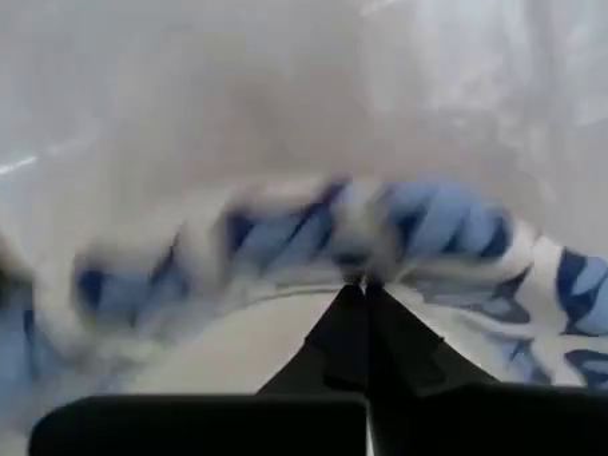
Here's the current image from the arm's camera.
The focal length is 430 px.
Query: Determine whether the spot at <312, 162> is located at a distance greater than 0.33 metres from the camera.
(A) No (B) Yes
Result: A
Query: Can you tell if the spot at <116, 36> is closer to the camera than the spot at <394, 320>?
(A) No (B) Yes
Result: A
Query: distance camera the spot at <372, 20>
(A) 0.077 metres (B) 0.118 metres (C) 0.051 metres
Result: B
